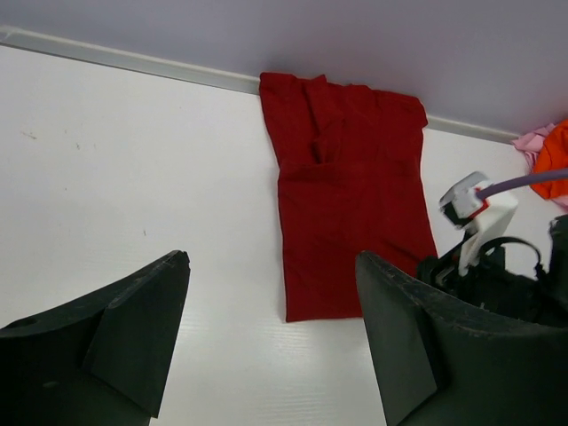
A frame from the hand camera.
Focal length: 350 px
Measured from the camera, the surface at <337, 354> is 42.2 centimetres away.
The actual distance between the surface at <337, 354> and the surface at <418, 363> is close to 36.7 centimetres.
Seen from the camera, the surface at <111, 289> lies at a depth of 9.9 centimetres.
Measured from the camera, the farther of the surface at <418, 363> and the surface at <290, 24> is the surface at <290, 24>.
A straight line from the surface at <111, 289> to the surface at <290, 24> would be 46.6 centimetres long.
